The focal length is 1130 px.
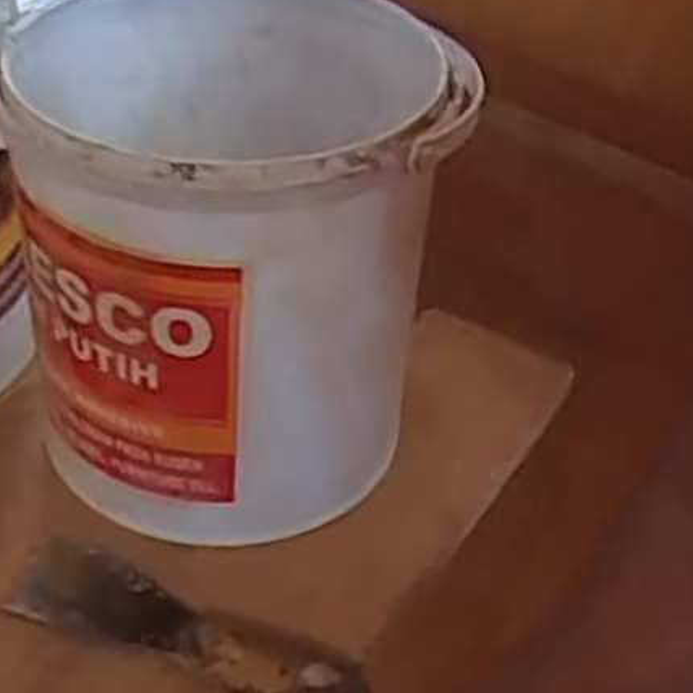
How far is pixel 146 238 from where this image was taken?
394mm

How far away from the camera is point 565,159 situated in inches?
27.90

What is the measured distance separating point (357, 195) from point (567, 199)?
0.341 meters

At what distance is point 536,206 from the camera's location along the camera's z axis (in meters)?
0.710

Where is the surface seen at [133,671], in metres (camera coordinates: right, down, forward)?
(-0.083, 0.127, 0.438)

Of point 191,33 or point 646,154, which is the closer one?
point 191,33

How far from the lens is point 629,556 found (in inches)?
15.00

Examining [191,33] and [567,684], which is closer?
[567,684]

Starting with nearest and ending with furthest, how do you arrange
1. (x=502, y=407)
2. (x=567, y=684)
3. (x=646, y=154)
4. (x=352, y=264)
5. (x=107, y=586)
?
(x=567, y=684), (x=352, y=264), (x=107, y=586), (x=502, y=407), (x=646, y=154)

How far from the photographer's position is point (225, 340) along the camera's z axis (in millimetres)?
426

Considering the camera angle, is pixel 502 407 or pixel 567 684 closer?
pixel 567 684

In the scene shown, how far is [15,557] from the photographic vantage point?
18.93 inches

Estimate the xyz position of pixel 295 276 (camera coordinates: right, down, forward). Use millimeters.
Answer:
(-19, -26, 414)

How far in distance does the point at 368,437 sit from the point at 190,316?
0.119 meters

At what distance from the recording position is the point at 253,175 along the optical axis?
1.239ft

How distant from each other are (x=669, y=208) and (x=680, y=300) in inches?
2.29

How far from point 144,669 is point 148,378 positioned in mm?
114

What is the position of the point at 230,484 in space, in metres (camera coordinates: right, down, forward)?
(-0.049, 0.058, 0.476)

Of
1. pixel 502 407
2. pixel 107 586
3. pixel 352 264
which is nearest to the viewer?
pixel 352 264

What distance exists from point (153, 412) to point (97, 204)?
0.320ft

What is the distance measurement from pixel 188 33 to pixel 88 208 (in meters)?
0.157

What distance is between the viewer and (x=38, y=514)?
0.499 metres

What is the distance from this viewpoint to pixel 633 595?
1.217 ft
